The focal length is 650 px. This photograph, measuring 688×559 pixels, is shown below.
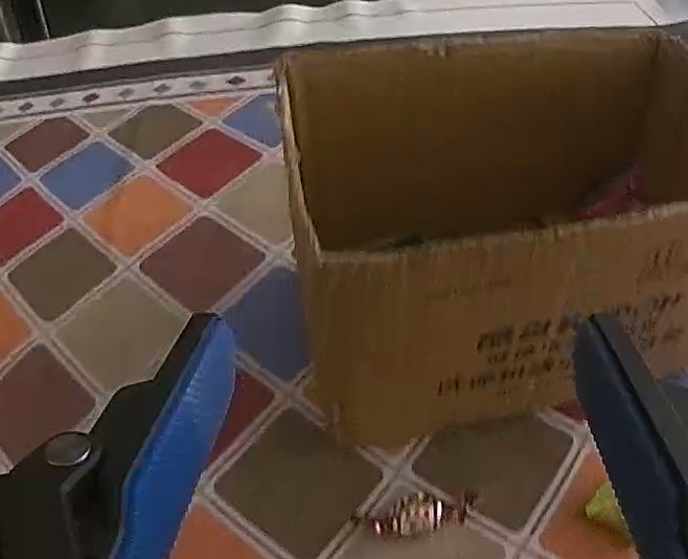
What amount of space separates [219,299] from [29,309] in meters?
0.14

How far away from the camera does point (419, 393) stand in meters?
0.30

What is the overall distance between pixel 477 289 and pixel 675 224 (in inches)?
3.35

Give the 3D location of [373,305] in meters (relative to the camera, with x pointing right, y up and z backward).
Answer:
(0.011, -0.010, -0.239)

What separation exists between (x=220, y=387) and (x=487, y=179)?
1.019 feet

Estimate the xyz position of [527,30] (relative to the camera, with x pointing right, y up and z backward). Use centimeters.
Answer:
(19.6, 26.3, -63.0)

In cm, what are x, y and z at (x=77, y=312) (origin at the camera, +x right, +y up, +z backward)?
(-17.8, -2.7, -40.7)

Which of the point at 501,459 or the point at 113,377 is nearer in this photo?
the point at 501,459

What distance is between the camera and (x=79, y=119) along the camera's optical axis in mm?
552

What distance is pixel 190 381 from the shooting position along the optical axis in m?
0.10

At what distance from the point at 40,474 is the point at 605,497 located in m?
0.29

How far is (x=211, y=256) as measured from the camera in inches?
17.11

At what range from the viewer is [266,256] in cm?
43.4

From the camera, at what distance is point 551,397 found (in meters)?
0.33

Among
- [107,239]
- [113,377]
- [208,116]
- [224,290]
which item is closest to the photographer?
[113,377]

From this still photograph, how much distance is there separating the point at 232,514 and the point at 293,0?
0.58m

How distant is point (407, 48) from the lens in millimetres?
318

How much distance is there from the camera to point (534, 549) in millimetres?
295

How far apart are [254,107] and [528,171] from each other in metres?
0.27

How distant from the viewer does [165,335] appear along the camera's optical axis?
0.39 meters

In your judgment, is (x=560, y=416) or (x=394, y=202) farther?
(x=394, y=202)

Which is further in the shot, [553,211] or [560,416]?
[553,211]

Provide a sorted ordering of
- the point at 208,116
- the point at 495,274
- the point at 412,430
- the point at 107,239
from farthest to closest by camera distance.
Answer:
the point at 208,116
the point at 107,239
the point at 412,430
the point at 495,274
